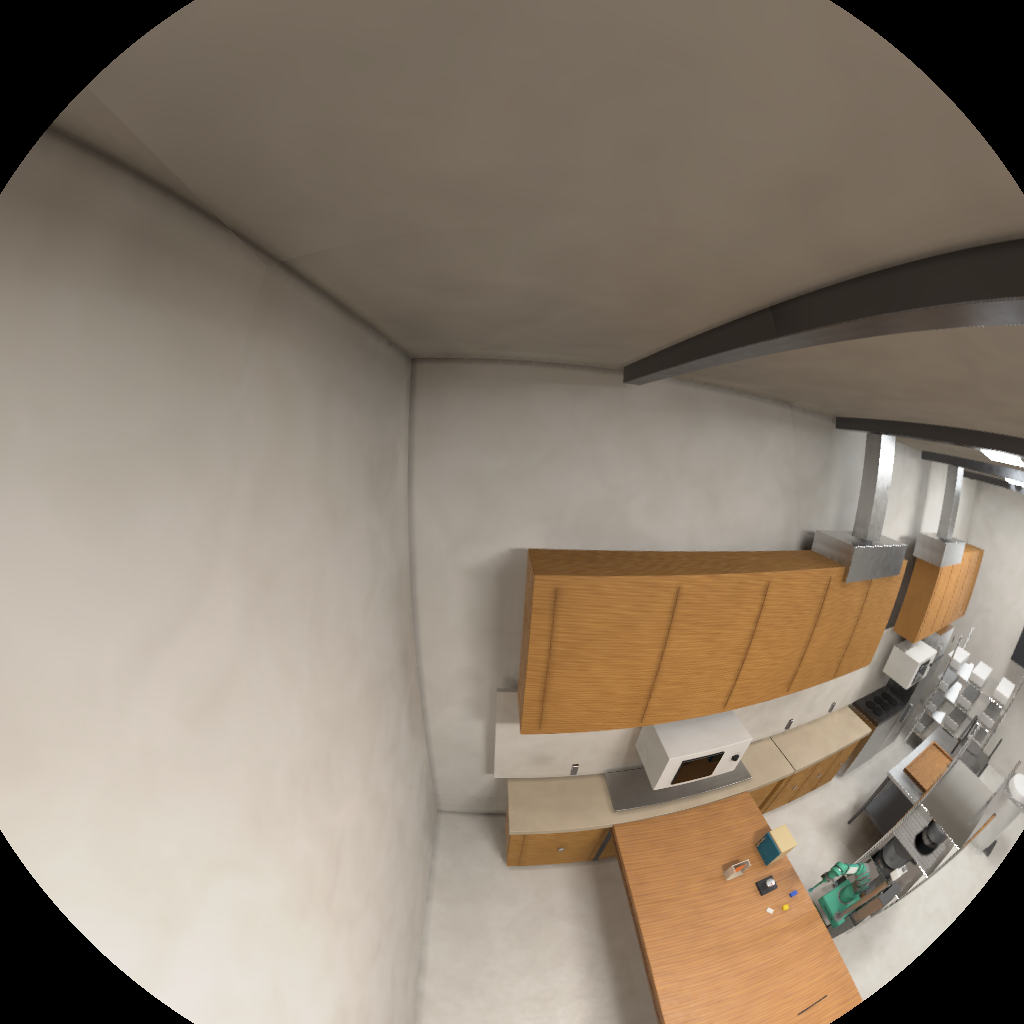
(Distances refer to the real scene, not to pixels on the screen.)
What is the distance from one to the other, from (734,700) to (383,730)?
81.87 inches

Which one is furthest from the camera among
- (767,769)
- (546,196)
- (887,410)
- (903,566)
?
(767,769)

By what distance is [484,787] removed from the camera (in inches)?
103.44

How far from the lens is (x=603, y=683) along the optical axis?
1699mm

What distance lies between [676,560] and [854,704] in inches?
155.58

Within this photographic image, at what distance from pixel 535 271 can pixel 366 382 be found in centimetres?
78.4

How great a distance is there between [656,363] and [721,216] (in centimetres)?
105.4

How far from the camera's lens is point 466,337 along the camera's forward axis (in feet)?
4.540

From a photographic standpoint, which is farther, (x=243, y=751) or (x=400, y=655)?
(x=400, y=655)

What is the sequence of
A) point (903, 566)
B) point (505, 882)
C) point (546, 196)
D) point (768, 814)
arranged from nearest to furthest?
point (546, 196)
point (903, 566)
point (505, 882)
point (768, 814)

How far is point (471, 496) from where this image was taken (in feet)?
6.629

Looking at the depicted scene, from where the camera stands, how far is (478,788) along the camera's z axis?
103.55 inches

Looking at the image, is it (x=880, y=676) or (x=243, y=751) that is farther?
(x=880, y=676)

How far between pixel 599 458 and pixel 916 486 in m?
3.863

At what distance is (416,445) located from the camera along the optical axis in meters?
1.944

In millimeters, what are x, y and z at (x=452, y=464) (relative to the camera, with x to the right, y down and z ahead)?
(-328, -262, 1976)

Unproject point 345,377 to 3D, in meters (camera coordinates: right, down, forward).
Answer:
(-0.534, -0.431, 1.027)

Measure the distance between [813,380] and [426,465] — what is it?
2036mm

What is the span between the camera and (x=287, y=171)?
27.2 cm

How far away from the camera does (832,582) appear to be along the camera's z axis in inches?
64.95

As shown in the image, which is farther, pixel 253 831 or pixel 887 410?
pixel 887 410

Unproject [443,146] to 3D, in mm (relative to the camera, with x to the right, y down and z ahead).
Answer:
(-87, -464, 288)

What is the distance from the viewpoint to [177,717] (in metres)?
0.335
